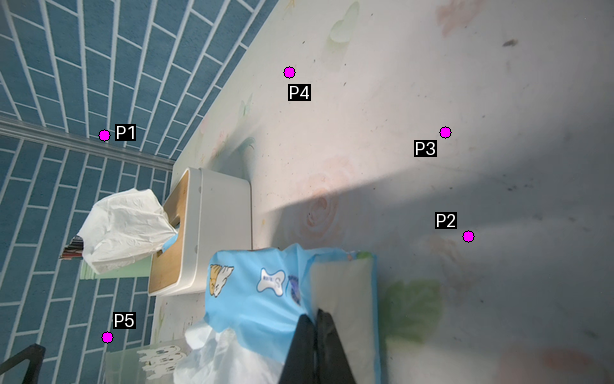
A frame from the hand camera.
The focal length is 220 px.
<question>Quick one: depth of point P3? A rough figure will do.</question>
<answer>0.12 meters.</answer>
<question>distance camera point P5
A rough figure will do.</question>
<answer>0.60 meters.</answer>
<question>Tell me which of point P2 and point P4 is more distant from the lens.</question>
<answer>Point P4.</answer>
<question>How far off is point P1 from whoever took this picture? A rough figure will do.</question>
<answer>0.64 meters.</answer>
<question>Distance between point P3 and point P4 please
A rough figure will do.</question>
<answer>0.20 meters.</answer>
